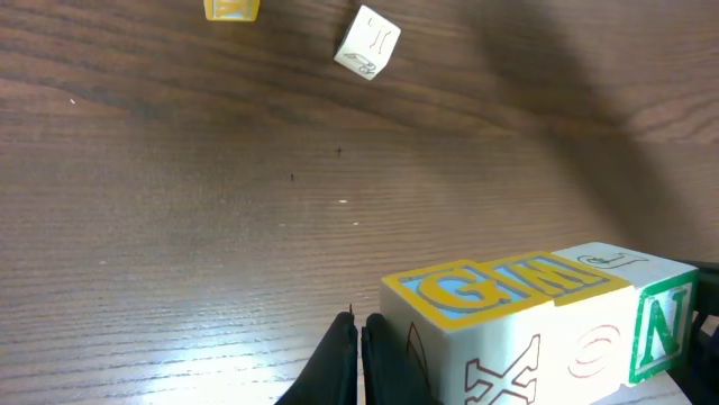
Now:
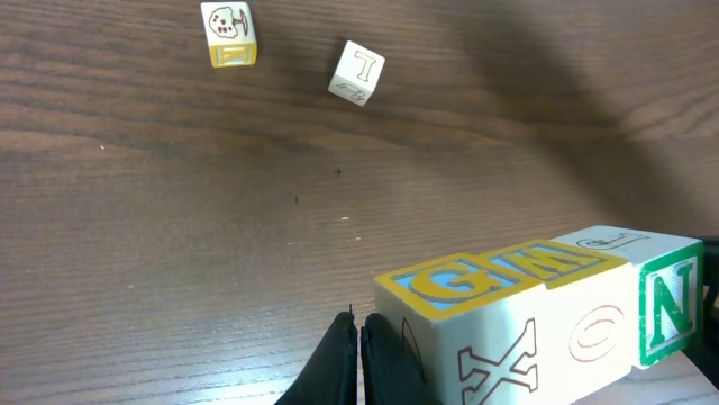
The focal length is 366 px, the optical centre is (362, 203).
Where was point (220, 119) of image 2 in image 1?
[212, 81]
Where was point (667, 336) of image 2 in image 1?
on the gripper
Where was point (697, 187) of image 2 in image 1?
[690, 193]
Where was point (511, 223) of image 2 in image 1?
[512, 218]
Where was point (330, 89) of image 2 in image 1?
[337, 58]
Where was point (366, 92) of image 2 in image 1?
[377, 66]
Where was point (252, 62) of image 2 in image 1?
[252, 18]
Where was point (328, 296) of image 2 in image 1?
[320, 283]
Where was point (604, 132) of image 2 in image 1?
[611, 130]
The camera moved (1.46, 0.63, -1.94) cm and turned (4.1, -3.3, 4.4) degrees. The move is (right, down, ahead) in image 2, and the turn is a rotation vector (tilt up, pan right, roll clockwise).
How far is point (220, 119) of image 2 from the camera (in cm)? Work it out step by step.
In image 1: (212, 81)
Lens distortion: small
Without the rotation = (212, 81) rotated by (-4.1, 3.3, -4.4) degrees = (231, 122)
Parallax in x = 231 - 220 = 11 px
Pixels from centre = 231 - 362 = -131 px
Depth = (focal length * move right - pixels from centre * move ahead) / parallax = (366 * 1.46 - (-131) * (-1.94)) / 11 = (534.36 - 254.14) / 11 = 280.22 / 11 = 25.5 cm
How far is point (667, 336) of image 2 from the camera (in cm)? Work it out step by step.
In image 1: it moves with the camera, so can't triangulate
Depth: about 9.7 cm
